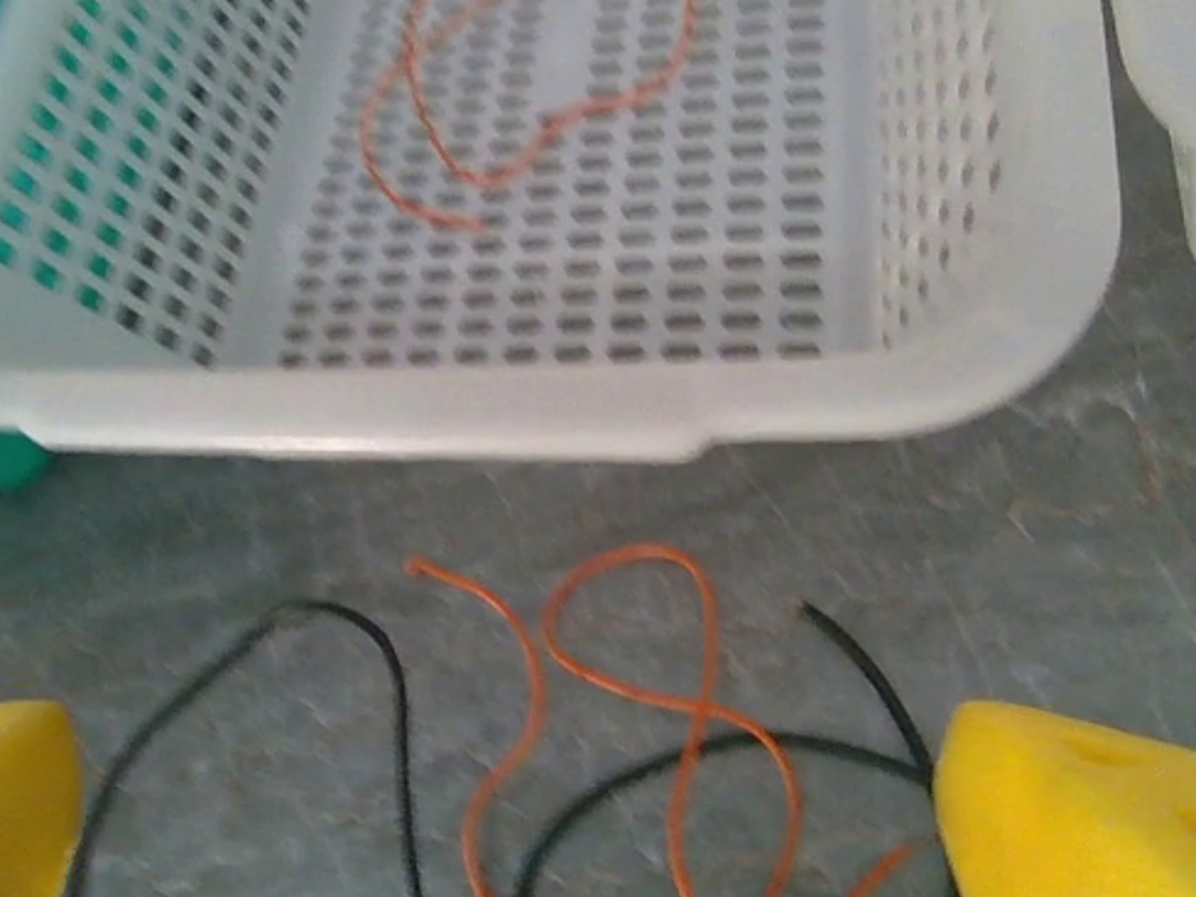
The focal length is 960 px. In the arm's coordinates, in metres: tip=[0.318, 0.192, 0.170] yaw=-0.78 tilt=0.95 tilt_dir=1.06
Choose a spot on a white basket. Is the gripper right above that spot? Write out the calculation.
White basket: at (849, 236)
Spot straight below the gripper: (740, 806)
Error right in the picture ≈ 0.046 m
Error up in the picture ≈ 0.144 m
Picture right, in the arm's axes = (cos(yaw), sin(yaw)) = (cos(-0.78), sin(-0.78)) = (0.711, -0.703)
Picture up, in the arm's axes = (-sin(yaw), cos(yaw)) = (0.703, 0.711)
Move = error right × picture right + error up × picture up = 0.046 × (0.711, -0.703) + 0.144 × (0.703, 0.711) = (0.134, 0.070) m
Goal = tip + move = (0.318, 0.192) + (0.134, 0.070) = (0.452, 0.262) m
Length of the move = √(0.134² + 0.070²) = 0.151 m
Lined up (within 0.02 m)? 0.151 ≥ 0.02, so no
